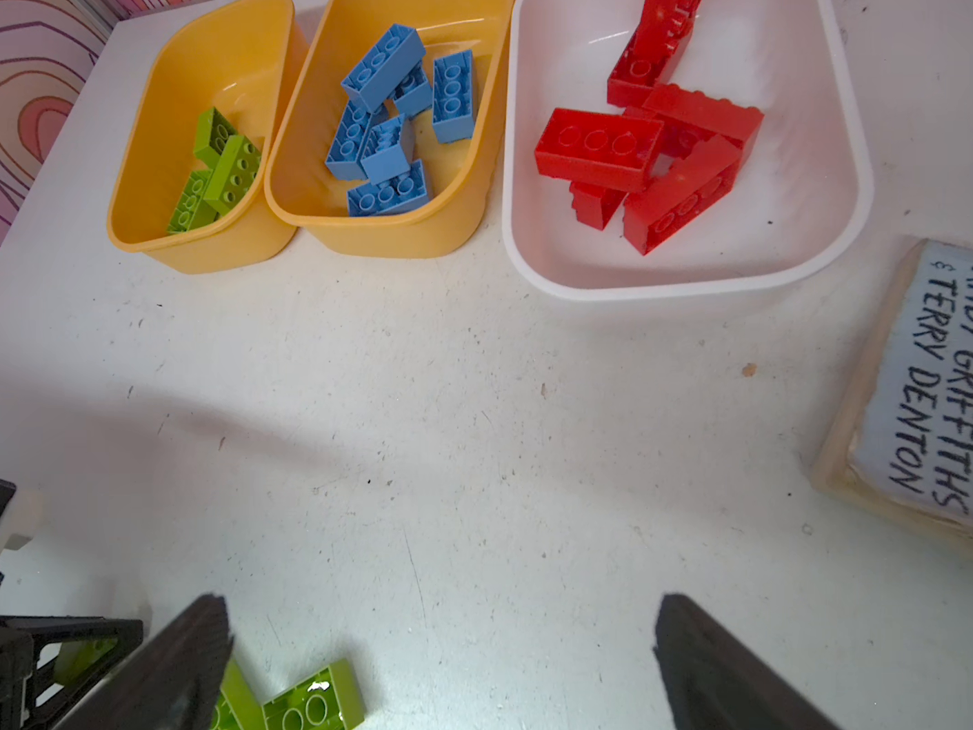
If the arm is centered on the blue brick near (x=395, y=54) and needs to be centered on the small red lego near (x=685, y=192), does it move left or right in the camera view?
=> Right.
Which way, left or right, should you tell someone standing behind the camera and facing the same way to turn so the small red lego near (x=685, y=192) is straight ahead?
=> Right.
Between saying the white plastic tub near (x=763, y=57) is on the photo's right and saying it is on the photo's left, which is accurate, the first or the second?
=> The first.
